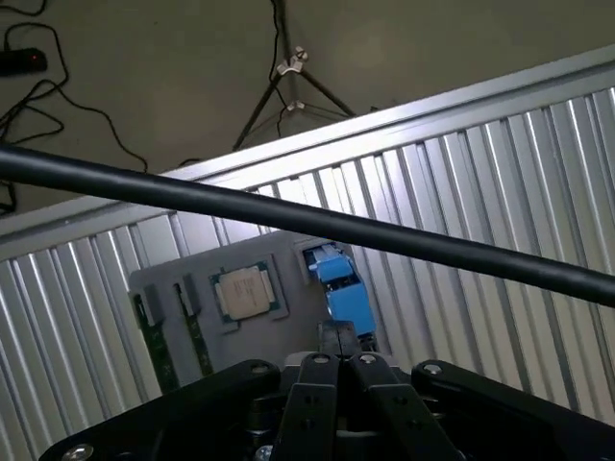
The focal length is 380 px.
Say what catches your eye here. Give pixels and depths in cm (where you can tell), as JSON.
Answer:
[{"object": "black cable", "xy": [288, 215]}, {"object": "chip", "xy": [245, 290], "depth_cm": 33.3}]

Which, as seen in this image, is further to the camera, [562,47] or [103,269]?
[562,47]

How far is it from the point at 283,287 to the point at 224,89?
99.6 centimetres

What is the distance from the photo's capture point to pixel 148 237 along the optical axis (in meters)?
0.350

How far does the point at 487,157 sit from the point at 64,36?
1.357 m

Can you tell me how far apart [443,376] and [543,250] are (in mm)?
307

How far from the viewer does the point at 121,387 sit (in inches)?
14.08

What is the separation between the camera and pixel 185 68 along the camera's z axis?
117.3 centimetres

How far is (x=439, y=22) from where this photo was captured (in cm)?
118.5

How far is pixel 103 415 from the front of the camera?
359mm

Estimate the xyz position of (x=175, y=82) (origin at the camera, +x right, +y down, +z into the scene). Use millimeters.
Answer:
(-412, -478, 1175)

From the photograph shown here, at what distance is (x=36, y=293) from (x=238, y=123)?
91.2 centimetres

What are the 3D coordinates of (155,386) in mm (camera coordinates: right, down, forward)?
(-145, 144, 357)

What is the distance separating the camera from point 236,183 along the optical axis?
0.348 metres

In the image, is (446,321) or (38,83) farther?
(38,83)

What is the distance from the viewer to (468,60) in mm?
1182

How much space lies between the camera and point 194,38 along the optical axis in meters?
1.170
